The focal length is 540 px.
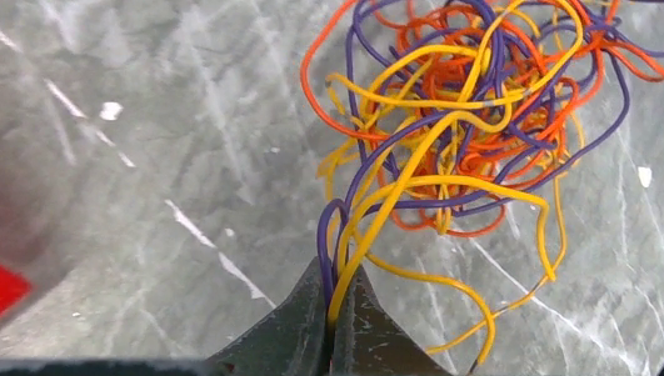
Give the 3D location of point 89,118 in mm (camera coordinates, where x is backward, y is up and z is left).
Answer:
(-198, 25, 86)

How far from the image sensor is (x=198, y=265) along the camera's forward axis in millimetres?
202

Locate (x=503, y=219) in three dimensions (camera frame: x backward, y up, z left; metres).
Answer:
(-0.237, -0.014, -0.077)

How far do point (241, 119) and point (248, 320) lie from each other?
0.077 metres

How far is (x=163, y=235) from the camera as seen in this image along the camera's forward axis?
20.0 cm

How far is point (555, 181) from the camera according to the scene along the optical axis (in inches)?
9.70

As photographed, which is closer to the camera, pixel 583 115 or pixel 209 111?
pixel 209 111

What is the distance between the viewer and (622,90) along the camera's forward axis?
26.2 centimetres

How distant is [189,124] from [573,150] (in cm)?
17.4

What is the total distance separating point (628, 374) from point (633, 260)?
0.179 feet

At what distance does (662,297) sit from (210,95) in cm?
23.3

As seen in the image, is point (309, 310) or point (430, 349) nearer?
point (309, 310)

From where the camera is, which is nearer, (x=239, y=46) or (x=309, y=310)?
(x=309, y=310)

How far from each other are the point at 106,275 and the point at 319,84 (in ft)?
0.354

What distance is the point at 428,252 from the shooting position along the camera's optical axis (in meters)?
0.226

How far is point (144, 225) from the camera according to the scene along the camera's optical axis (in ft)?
0.652

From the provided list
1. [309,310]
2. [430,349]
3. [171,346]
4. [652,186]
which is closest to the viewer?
[309,310]

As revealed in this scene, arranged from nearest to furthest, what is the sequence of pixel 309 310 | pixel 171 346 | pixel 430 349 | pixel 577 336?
pixel 309 310, pixel 171 346, pixel 430 349, pixel 577 336

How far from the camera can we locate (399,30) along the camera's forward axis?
233 mm

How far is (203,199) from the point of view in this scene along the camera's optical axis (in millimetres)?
205

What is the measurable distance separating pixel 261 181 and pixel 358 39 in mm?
72

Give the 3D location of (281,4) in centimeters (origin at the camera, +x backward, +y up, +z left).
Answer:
(-22.1, 7.4, 2.0)

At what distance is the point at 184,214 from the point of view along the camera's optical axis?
203mm
